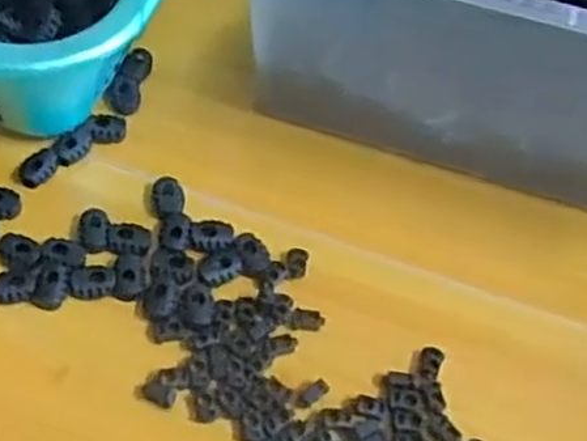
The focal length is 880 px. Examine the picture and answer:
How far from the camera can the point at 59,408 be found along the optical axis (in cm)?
39.5

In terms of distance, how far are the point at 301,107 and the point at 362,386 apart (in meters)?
0.15

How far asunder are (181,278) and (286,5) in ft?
0.47

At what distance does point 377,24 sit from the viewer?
1.445 ft

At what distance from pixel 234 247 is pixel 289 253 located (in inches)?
1.10

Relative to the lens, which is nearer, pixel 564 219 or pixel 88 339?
pixel 88 339

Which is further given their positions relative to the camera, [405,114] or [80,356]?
[405,114]

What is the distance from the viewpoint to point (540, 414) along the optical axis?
17.05 inches

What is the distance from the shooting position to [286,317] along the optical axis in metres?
0.43

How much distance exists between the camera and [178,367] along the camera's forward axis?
1.341 ft

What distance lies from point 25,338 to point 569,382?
25.9 cm

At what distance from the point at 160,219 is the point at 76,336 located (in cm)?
7.5

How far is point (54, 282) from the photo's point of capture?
0.42 metres

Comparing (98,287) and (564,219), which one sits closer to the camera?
(98,287)

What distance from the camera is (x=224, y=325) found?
423 millimetres

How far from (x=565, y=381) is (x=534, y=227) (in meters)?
0.09

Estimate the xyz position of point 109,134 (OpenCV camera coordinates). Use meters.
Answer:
(-0.100, -0.047, 0.470)

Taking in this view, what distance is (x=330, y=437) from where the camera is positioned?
1.319 ft

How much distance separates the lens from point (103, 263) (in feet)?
1.40

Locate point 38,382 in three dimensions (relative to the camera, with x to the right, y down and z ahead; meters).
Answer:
(-0.118, 0.075, 0.398)

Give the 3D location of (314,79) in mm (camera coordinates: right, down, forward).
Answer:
(10, -73, 462)
